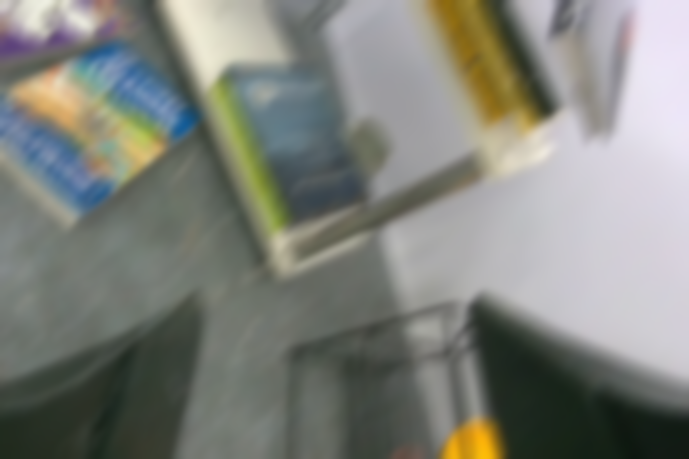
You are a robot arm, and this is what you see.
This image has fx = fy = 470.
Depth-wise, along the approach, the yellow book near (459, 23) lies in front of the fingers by 31.4 centimeters.
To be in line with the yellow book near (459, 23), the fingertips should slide 10.3 centimeters right.
